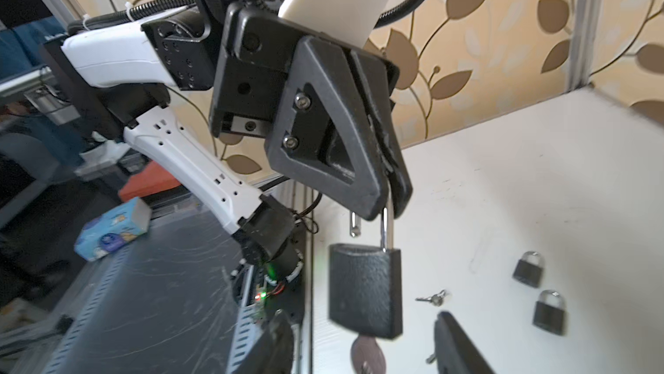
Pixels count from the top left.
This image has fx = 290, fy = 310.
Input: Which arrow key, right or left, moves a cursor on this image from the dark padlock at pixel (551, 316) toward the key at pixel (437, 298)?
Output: left
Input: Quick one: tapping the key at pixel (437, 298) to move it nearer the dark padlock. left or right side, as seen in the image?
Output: left
